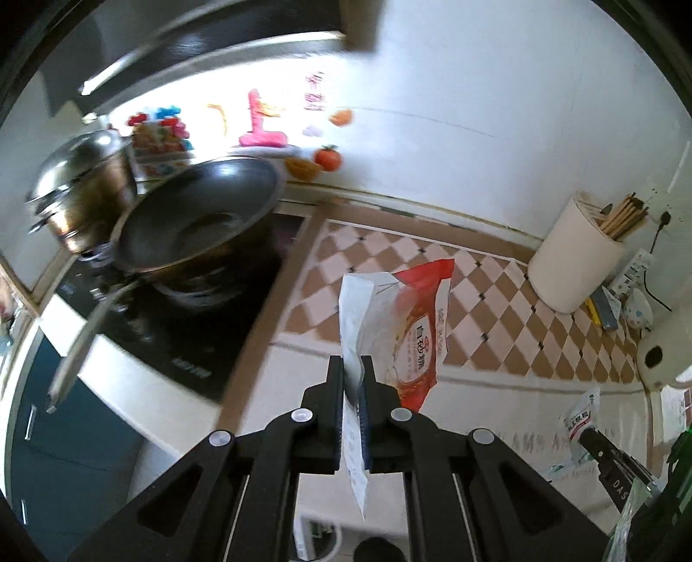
How far away from the viewer does the point at (401, 211) sit (cm)? Just the number.

54

Pick the farther one: the point at (181, 226) or the point at (240, 238).

point at (181, 226)

Given the point at (433, 231) and the point at (186, 260), return the one closer to the camera.

point at (186, 260)

Of the point at (166, 279) and the point at (352, 248), which is a longer way from the camera?

point at (352, 248)

